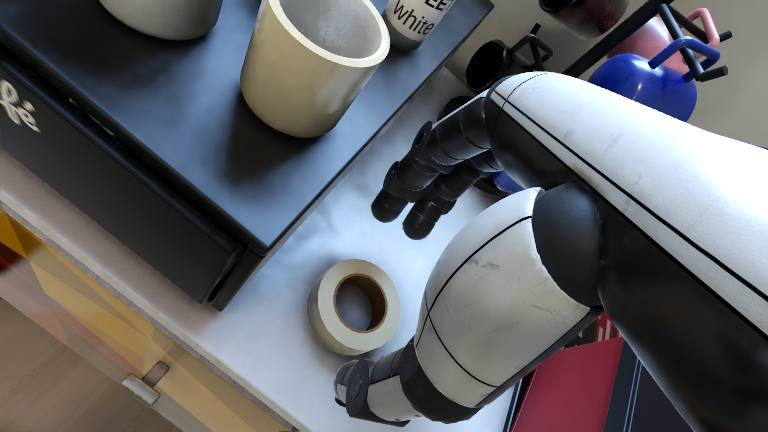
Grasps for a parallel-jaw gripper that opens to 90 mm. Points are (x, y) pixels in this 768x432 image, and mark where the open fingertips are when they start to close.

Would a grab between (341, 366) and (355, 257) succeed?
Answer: Yes

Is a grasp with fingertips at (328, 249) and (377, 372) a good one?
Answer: No

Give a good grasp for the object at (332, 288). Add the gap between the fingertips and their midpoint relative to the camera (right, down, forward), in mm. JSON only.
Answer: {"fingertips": [[337, 375], [364, 252]], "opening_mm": 88, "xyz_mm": [-21, 62, 274]}

